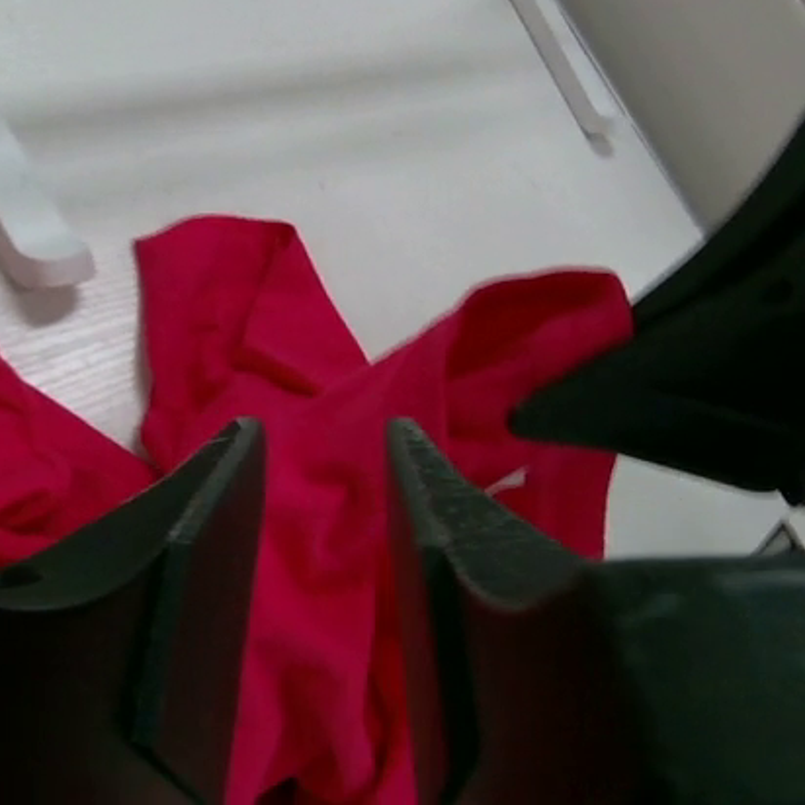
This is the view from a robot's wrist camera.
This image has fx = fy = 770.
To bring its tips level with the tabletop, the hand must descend 209 millimeters.
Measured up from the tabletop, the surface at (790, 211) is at 251 millimeters.
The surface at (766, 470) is 211 millimeters above the tabletop.
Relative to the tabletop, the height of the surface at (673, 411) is 203 millimeters.
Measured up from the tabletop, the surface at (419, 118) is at 0 millimeters.
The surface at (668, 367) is 211 millimeters above the tabletop.
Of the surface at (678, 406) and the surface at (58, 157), the surface at (678, 406) is higher.
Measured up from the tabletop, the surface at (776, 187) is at 249 millimeters.
